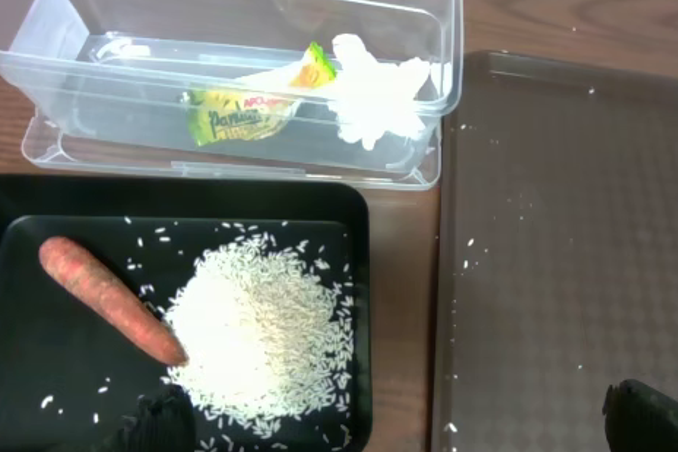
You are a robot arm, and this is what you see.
**Question:** Where along the depth axis is the black tray located at (21, 347), counting from the camera in cm? Roughly is fine. Number only.
**Answer:** 30

**Question:** At what distance from the camera does the orange carrot-like stick appear in cm? Roughly is fine. Number only.
**Answer:** 31

**Question:** If you measured the orange carrot-like stick with a tape, what would you get along its longest side in cm? Roughly is fine. Number only.
**Answer:** 12

